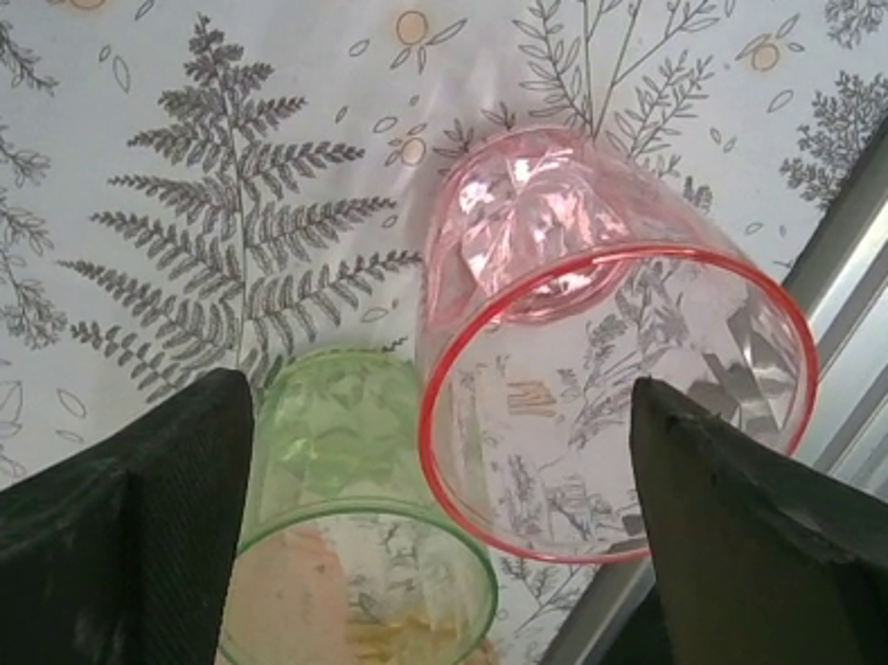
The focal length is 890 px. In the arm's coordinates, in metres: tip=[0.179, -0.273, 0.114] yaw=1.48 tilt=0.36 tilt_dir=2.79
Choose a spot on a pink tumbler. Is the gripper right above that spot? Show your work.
Pink tumbler: at (602, 303)
Where the gripper would land: (403, 154)
Error right in the image ≈ 0.060 m
Error up in the image ≈ -0.049 m
Image right, in the arm's axes = (cos(yaw), sin(yaw)) = (cos(1.48), sin(1.48)) = (0.091, 0.996)
Image up, in the arm's axes = (-sin(yaw), cos(yaw)) = (-0.996, 0.091)
Move = error right × image right + error up × image up = 0.060 × (0.091, 0.996) + (-0.049) × (-0.996, 0.091) = (0.054, 0.055) m
New position = tip + move = (0.179, -0.273) + (0.054, 0.055) = (0.233, -0.218) m
Length of the move = √(0.054² + 0.055²) = 0.077 m
Lined up (within 0.02 m)? 0.077 ≥ 0.02, so no
